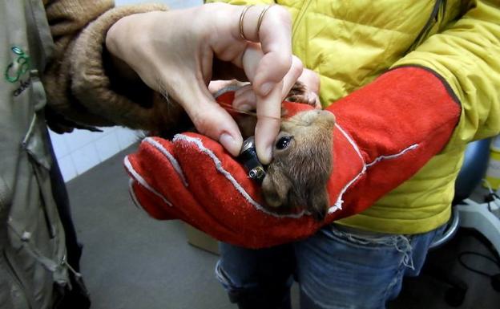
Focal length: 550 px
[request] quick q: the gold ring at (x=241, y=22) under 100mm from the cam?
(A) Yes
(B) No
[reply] B
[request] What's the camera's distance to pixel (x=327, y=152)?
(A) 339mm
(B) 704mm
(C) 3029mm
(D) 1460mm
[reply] A
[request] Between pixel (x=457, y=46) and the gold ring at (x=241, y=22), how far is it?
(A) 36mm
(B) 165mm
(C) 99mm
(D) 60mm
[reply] B
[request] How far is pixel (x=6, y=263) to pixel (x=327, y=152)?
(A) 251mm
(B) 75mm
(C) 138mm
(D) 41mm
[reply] A
